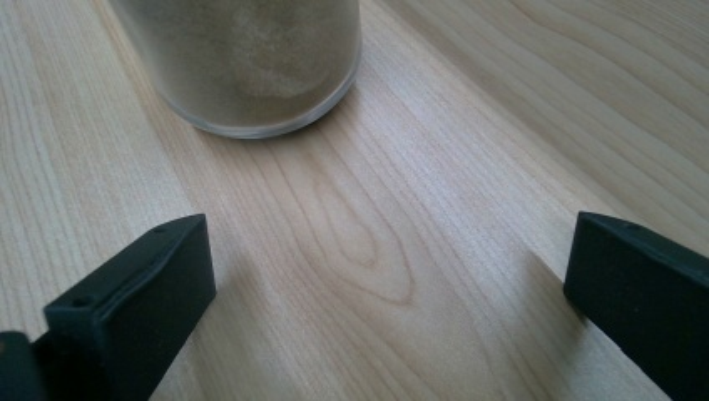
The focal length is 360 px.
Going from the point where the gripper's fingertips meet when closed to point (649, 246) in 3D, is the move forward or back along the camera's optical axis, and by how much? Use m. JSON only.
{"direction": "back", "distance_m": 0.041}

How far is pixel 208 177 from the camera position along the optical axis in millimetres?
143

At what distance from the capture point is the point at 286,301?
4.81 inches

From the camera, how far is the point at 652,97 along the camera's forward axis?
158 millimetres

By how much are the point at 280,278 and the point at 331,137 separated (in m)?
0.061

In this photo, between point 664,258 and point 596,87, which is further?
point 596,87

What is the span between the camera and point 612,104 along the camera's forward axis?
15.6cm

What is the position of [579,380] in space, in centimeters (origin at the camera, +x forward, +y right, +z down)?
(11.1, 6.9, 5.5)

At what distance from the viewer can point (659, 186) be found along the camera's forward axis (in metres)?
0.139

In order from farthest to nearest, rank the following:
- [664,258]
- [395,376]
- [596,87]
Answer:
[596,87], [395,376], [664,258]

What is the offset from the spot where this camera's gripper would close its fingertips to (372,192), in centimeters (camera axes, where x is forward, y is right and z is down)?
(2.7, -0.2, -0.9)

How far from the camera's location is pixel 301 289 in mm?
124

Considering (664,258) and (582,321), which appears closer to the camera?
(664,258)

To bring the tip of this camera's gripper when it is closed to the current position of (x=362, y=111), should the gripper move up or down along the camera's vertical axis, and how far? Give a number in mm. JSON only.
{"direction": "up", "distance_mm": 45}

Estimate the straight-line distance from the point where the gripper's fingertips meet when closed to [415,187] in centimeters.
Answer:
3.3

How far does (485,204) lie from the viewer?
13.7cm

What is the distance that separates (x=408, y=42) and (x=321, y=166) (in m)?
0.079

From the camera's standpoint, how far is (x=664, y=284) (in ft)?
0.221

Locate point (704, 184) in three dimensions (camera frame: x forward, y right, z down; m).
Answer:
(0.139, 0.135, -0.006)

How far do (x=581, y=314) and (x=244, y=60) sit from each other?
136 millimetres

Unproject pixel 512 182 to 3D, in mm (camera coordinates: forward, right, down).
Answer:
(140, 61, -7)

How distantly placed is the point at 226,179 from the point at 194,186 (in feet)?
0.041

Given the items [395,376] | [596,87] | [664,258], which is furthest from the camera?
[596,87]

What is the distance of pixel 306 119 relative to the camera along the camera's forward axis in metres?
0.143

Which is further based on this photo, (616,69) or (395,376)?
(616,69)

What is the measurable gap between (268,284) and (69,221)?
0.081 metres

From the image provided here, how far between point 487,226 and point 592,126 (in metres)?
0.068
